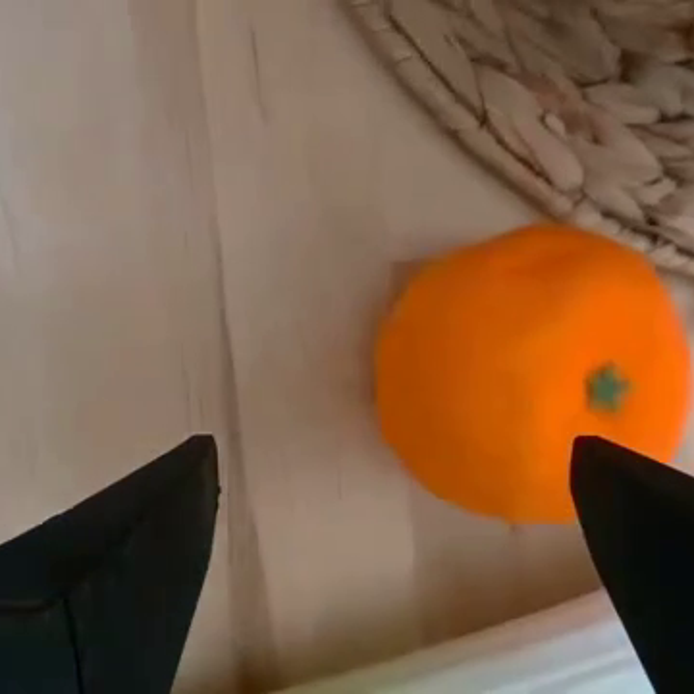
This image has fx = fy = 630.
Q1. Holding the camera still, in which sideways direction must the orange at (533, 347) be moved to be centred in the image?
A1. Left.

Q2. Considering only down and up in the image, which one backs the gripper off from the orange at (533, 347)?
A2. Down.

Q3. Would advancing the gripper 4.6 centimetres along its pointing direction carry the fingertips beyond the point level with the orange at (533, 347)? True or false?
A3. True.

